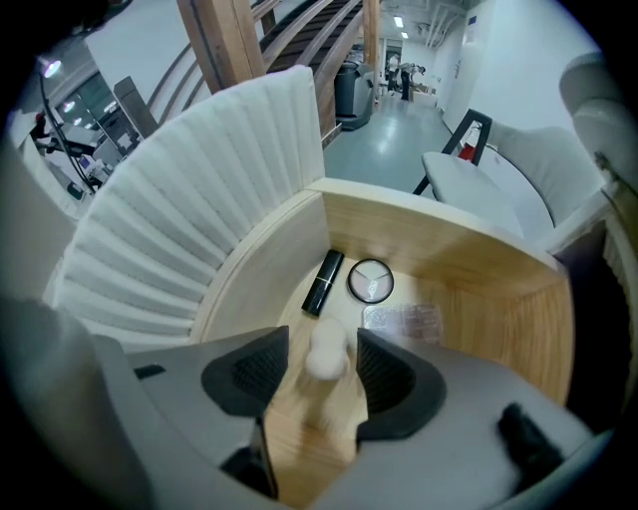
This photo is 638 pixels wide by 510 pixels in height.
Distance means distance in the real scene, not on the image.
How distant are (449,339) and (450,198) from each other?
372 mm

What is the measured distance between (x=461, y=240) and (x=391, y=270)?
0.287 ft

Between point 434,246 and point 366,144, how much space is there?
5.150ft

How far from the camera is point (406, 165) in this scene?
1.07m

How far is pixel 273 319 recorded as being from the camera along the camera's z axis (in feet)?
0.48

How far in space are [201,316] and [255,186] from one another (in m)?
0.08

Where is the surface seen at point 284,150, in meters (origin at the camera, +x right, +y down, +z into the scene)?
(-0.022, -0.058, 0.073)

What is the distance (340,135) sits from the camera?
1.33 meters

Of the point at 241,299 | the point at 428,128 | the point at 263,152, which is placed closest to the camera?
the point at 263,152

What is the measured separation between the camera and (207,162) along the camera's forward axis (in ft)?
0.16

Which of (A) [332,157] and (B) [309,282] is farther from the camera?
(A) [332,157]

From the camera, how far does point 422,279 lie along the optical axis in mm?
158

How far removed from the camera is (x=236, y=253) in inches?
3.36

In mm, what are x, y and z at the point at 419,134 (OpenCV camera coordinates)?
(1157, -1451, 1357)

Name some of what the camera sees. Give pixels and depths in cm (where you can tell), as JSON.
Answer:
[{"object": "clear plastic packet", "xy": [404, 320]}, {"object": "curved pale-wood drawer", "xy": [478, 290]}, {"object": "black lipstick tube", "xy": [324, 284], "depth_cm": 15.6}, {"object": "pale egg-shaped sponge", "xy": [328, 352]}, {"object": "round clear-lidded compact", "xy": [369, 282]}]

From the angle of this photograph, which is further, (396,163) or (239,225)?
(396,163)

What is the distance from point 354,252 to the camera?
16.2 centimetres

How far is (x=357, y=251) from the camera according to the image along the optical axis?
158 millimetres
